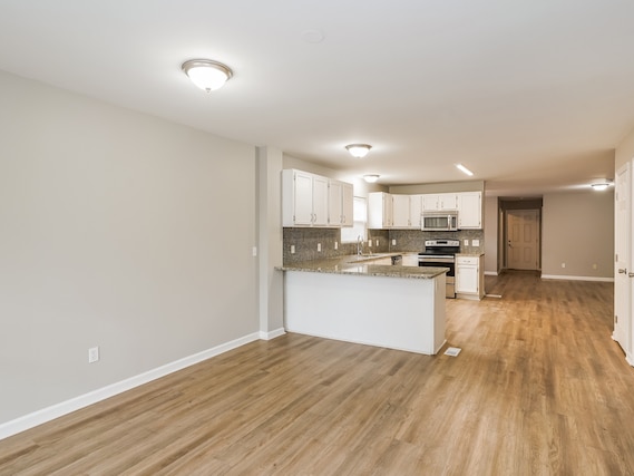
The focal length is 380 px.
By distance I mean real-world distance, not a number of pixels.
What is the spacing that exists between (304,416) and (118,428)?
1323mm

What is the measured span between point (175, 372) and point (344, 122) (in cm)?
296

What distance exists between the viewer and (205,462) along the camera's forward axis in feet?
7.50

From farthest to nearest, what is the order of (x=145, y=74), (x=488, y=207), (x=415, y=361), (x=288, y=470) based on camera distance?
(x=488, y=207), (x=415, y=361), (x=145, y=74), (x=288, y=470)

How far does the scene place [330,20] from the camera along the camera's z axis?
1922 mm

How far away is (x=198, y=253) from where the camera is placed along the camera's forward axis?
4018 mm

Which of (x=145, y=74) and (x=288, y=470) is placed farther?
(x=145, y=74)

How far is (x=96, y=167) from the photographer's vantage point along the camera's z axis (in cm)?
309

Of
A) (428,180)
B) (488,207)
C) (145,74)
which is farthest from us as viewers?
(488,207)

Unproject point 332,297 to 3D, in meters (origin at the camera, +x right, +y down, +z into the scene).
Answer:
(0.20, 0.76, 4.85)

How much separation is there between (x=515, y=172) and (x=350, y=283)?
157 inches

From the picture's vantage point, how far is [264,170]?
15.7 feet

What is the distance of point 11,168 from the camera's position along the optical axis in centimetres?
261

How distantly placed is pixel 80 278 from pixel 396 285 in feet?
10.3

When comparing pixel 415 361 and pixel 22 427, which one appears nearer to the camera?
pixel 22 427

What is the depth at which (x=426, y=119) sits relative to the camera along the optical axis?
142 inches

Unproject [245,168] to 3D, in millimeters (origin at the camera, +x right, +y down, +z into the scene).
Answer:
(-873, -849, 4645)

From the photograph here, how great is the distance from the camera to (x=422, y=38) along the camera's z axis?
209 centimetres

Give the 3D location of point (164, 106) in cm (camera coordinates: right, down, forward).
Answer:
(-131, -113, 325)

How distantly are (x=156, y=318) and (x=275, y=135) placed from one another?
2.27 m

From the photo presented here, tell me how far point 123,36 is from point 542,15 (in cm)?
219

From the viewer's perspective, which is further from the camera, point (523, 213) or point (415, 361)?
point (523, 213)

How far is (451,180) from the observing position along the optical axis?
7689 millimetres
